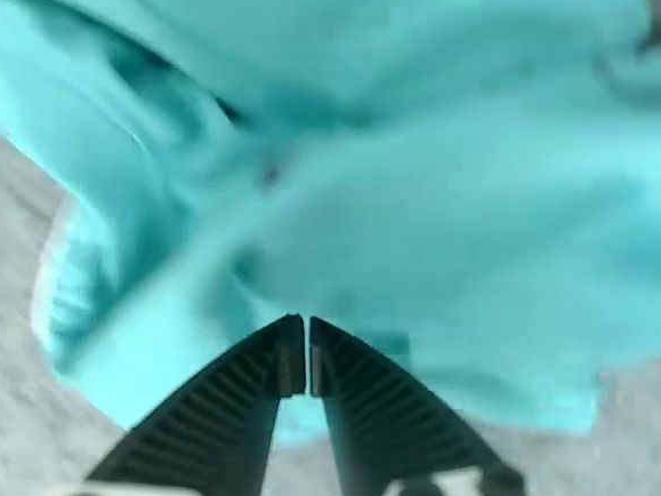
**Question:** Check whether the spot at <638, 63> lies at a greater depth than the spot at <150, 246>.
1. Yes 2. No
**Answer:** 2. No

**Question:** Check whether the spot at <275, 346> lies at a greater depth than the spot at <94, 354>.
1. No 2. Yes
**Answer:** 1. No

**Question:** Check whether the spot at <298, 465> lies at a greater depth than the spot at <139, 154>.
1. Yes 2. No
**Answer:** 1. Yes

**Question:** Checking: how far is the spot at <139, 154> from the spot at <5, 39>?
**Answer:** 1.3 in

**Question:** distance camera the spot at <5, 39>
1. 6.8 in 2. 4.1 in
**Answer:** 2. 4.1 in

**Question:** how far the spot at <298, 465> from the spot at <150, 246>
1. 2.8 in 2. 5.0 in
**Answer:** 2. 5.0 in

